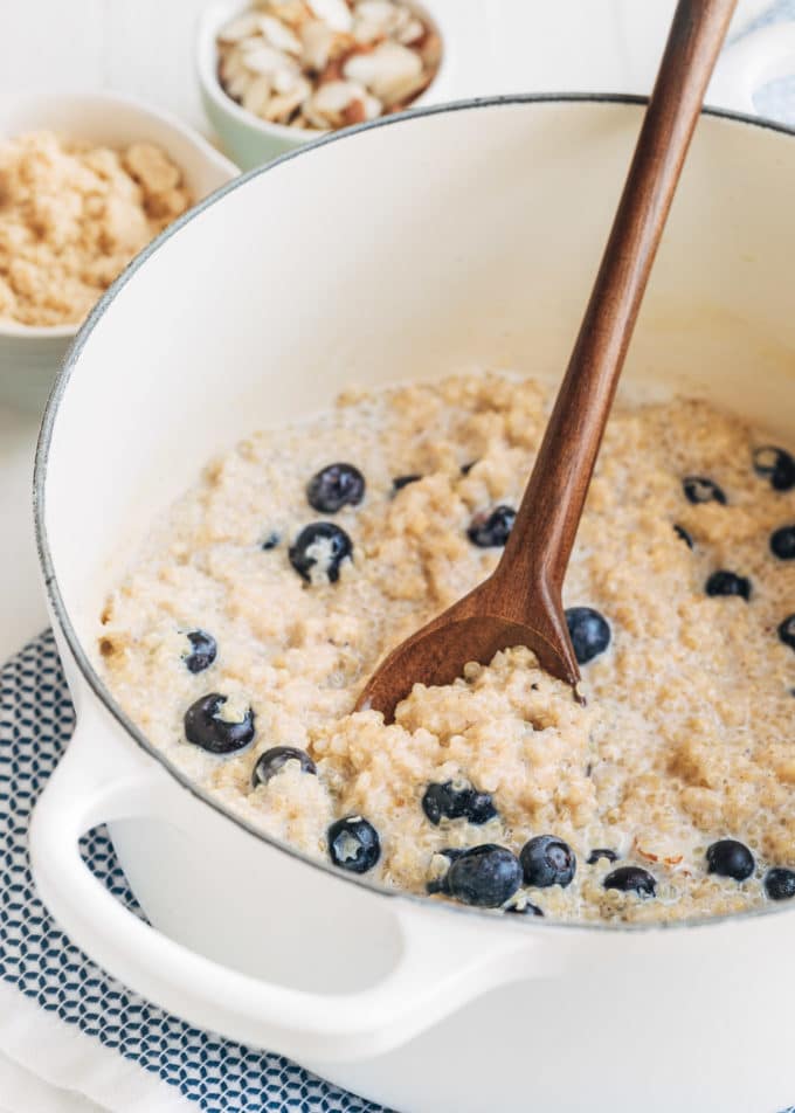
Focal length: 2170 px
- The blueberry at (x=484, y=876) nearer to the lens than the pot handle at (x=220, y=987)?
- No
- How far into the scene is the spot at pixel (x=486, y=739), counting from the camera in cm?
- About 50.9 centimetres
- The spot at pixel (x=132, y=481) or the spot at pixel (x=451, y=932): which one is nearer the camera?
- The spot at pixel (x=451, y=932)
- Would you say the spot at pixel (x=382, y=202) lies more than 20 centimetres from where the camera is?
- Yes
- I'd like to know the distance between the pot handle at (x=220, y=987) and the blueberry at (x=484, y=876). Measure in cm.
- About 9.0 centimetres
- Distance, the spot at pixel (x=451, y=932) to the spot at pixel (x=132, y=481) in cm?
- About 20.1 centimetres
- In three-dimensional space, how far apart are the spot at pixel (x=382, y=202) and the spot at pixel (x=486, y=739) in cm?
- About 16.1 centimetres
